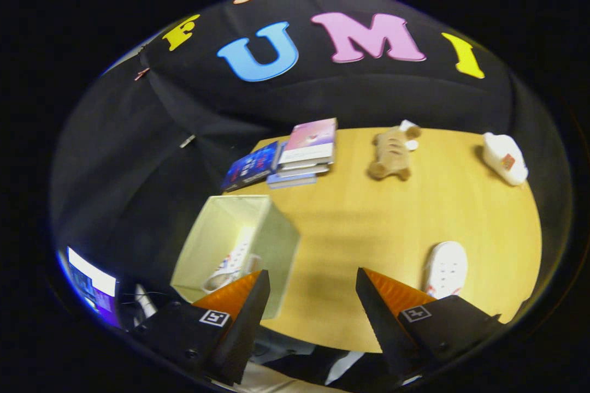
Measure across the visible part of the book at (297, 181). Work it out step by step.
Physical size ≈ 16.2 cm
Edges: (266, 181), (316, 181)
Size in the image = 316 - 266 = 50 px
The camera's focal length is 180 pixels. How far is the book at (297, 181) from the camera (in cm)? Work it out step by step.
Distance from the camera = focal length * physical size / size in the image = 180 * 16.2 / 50 = 58.3 cm
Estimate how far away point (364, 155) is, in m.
0.549
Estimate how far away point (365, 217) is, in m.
0.415
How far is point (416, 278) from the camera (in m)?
0.285
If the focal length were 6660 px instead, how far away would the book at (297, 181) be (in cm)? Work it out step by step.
Distance from the camera = focal length * physical size / size in the image = 6660 * 16.2 / 50 = 2157.8 cm
